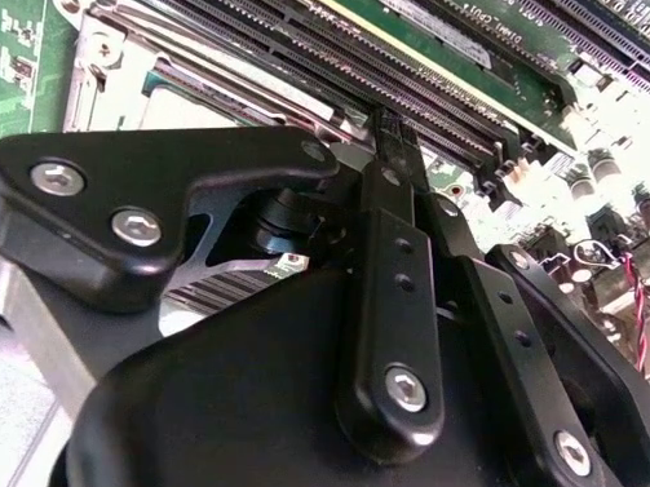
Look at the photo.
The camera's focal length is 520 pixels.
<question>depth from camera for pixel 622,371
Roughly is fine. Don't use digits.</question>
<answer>Ten centimetres.</answer>
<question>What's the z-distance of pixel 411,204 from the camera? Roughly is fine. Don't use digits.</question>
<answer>Twelve centimetres.</answer>
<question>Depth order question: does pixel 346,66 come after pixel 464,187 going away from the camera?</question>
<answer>No.</answer>
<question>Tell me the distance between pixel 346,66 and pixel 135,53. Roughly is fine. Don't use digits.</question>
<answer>Six centimetres.</answer>
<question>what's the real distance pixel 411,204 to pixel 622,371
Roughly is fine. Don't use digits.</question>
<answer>Six centimetres.</answer>
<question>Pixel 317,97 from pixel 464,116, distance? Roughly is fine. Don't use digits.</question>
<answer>Four centimetres.</answer>
